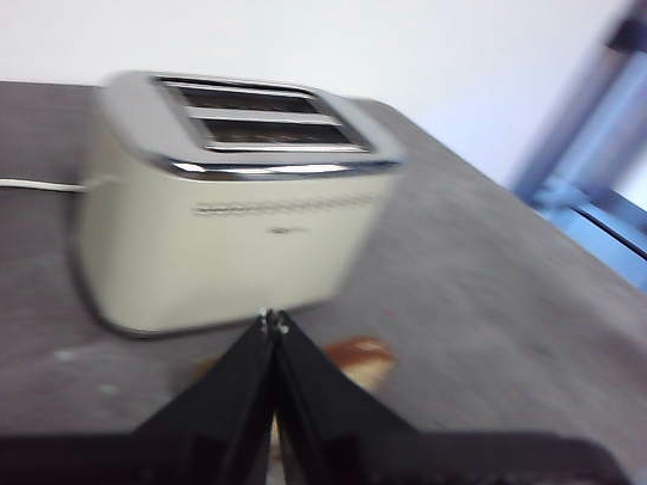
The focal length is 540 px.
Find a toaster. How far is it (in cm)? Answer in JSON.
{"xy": [236, 195], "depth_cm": 37.5}
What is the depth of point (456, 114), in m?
1.318
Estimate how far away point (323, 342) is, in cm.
51.6
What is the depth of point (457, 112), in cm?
131.4
